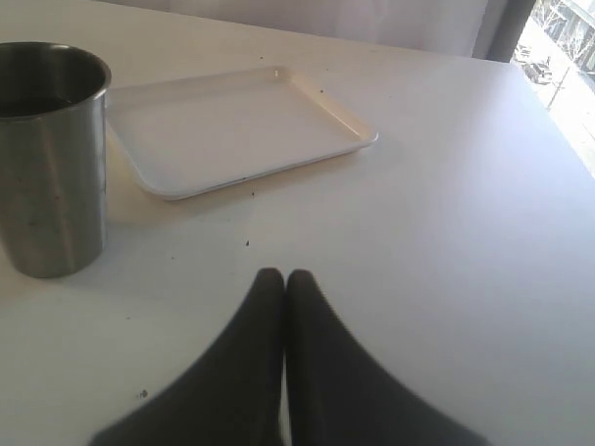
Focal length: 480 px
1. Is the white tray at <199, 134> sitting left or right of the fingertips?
left
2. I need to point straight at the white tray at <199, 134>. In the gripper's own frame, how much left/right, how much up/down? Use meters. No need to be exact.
0.07 m to the left, 0.04 m down
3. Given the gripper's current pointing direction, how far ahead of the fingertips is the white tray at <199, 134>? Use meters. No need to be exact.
0.35 m
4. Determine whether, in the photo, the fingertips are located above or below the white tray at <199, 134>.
below
